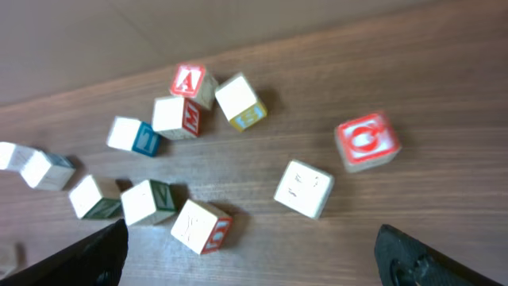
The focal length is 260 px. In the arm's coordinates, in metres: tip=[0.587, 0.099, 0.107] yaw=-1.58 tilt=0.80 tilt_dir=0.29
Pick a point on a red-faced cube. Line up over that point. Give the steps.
Red-faced cube: pixel (366, 138)
Spot straight below the gripper: (294, 233)
Offset right in the image ≈ 0.054 m
Offset up in the image ≈ 0.062 m
Image right, in the arm's axes = (cos(yaw), sin(yaw)) = (cos(-1.58), sin(-1.58)) = (-0.009, -1.000)
Image up, in the arm's axes = (-sin(yaw), cos(yaw)) = (1.000, -0.009)
Move = offset right × image right + offset up × image up = 0.054 × (-0.009, -1.000) + 0.062 × (1.000, -0.009) = (0.062, -0.055) m
Target = tip + move = (0.587, 0.099) + (0.062, -0.055) = (0.649, 0.044) m
Distance to move = √(0.062² + (-0.055)²) = 0.083 m
Lined up before the move (within 0.02 m)? 0.083 ≥ 0.02, so no
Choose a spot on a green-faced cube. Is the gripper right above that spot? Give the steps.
Green-faced cube: pixel (94, 197)
Spot straight below the gripper: (294, 233)
Offset right in the image ≈ -0.174 m
Offset up in the image ≈ 0.028 m
Image right, in the arm's axes = (cos(yaw), sin(yaw)) = (cos(-1.58), sin(-1.58)) = (-0.009, -1.000)
Image up, in the arm's axes = (-sin(yaw), cos(yaw)) = (1.000, -0.009)
Move = offset right × image right + offset up × image up = -0.174 × (-0.009, -1.000) + 0.028 × (1.000, -0.009) = (0.030, 0.174) m
Target = tip + move = (0.587, 0.099) + (0.030, 0.174) = (0.617, 0.273) m
Distance to move = √(0.030² + 0.174²) = 0.177 m
Lined up (within 0.02 m)? 0.177 ≥ 0.02, so no
